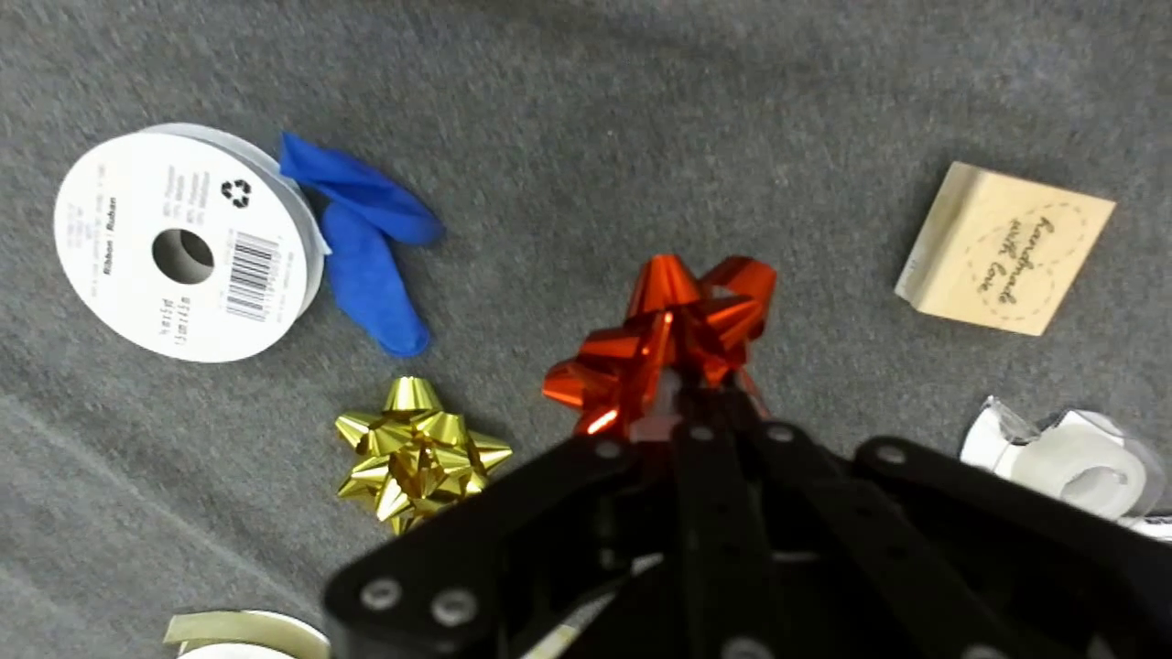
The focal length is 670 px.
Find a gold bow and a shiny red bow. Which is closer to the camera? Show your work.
Gold bow: pixel (417, 458), depth ~ 26.2 cm
Shiny red bow: pixel (656, 343), depth ~ 15.7 cm
Comparison: 15.7 < 26.2
Closer to the camera: shiny red bow
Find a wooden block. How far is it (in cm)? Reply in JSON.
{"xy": [1025, 251], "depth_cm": 23.1}
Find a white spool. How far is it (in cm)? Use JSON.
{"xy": [120, 229], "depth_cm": 22.2}
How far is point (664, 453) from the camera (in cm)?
12.9
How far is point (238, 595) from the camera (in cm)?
31.8
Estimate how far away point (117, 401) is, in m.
0.272
